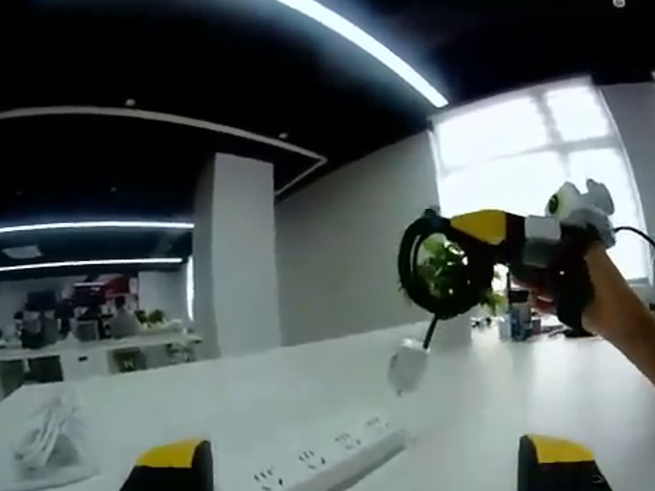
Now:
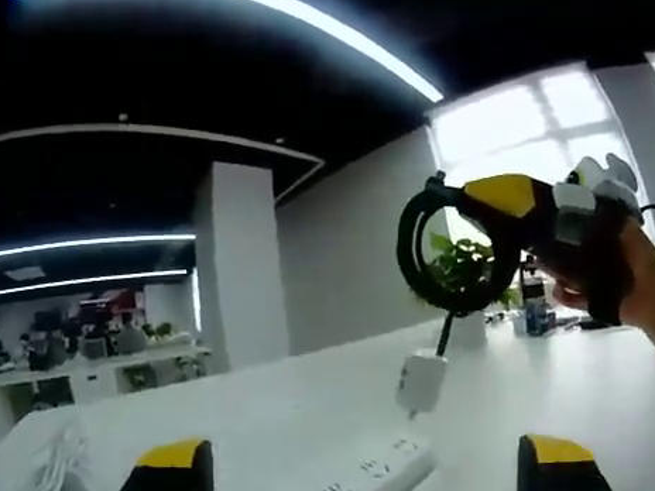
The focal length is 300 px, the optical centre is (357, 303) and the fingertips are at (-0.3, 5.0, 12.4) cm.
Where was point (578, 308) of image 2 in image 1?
[551, 314]
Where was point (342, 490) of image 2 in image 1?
[315, 456]
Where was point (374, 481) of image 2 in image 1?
[346, 452]
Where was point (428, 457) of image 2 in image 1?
[399, 435]
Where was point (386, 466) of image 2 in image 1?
[357, 440]
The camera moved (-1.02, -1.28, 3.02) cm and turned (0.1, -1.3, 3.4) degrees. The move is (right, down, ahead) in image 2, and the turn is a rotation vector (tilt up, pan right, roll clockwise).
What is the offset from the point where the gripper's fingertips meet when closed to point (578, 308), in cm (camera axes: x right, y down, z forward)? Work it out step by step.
Match in image 1: (551, 314)
Lens distortion: too large to triangulate
Depth by eye ≈ 21.9 cm
Right of the camera ≈ 20.1 cm
Down from the camera ≈ 0.4 cm
From the fingertips = (right, down, depth) - fingertips = (20.1, 0.4, 21.9) - (-0.3, 5.0, 12.4) = (20.4, -4.6, 9.5) cm
Between the fingers? no
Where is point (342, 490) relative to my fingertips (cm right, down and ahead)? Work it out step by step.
Match in image 1: (315, 456)
Lens distortion: too large to triangulate
Depth by eye ≈ 20.4 cm
Right of the camera ≈ -1.2 cm
Down from the camera ≈ 14.8 cm
From the fingertips = (right, down, depth) - fingertips = (-1.2, 14.8, 20.4) - (-0.3, 5.0, 12.4) = (-0.9, 9.8, 8.0) cm
Between the fingers? no
